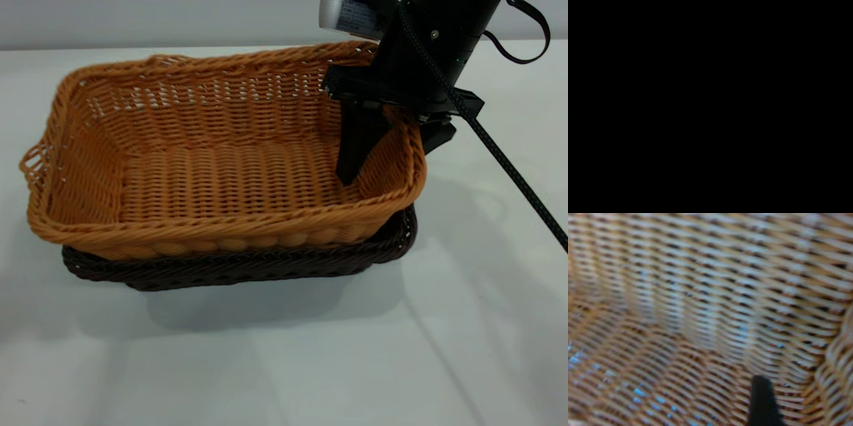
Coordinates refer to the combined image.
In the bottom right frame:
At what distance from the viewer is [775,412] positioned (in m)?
0.09

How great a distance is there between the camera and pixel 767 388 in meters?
0.11

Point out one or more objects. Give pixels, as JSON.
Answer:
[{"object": "brown basket", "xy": [701, 301]}]
